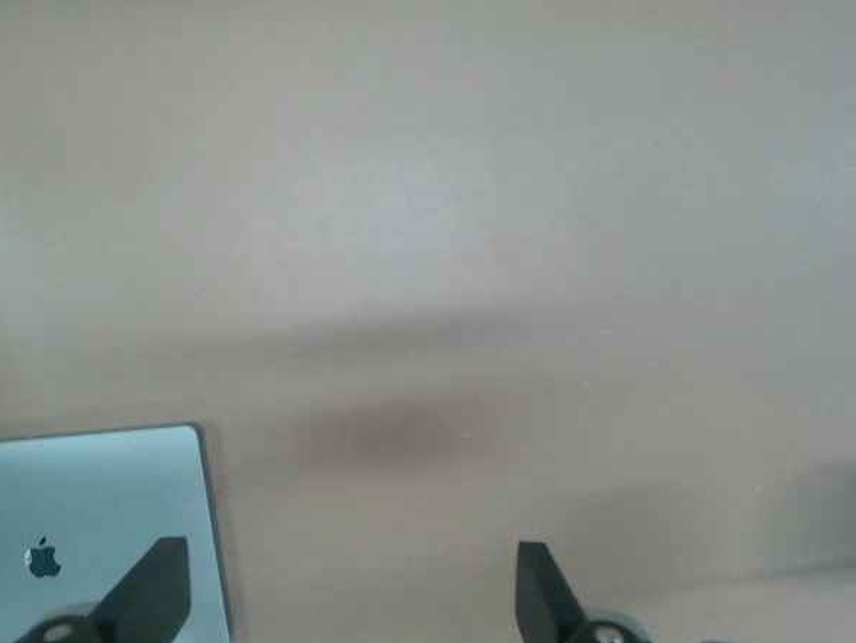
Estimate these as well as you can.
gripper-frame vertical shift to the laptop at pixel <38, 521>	12.7 centimetres down
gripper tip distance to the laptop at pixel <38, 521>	44.8 centimetres
